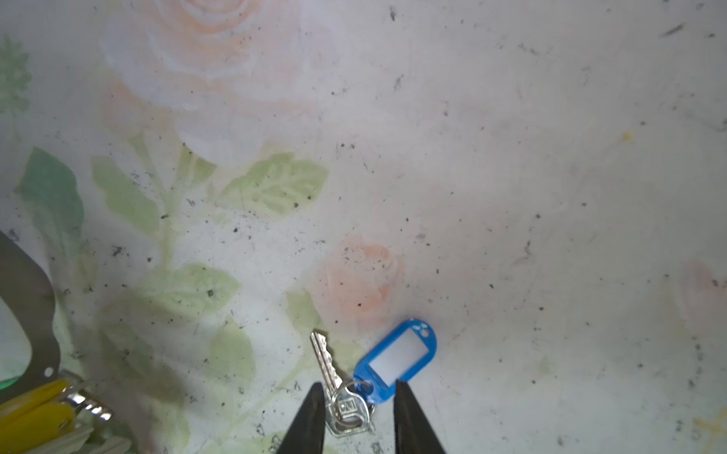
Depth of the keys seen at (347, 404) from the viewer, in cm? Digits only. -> 13.9
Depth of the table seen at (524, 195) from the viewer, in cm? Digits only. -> 13.9
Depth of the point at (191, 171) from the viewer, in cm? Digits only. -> 13.8
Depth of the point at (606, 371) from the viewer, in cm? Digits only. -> 14.0
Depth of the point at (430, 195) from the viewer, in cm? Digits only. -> 13.8
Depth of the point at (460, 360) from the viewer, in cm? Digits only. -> 13.9
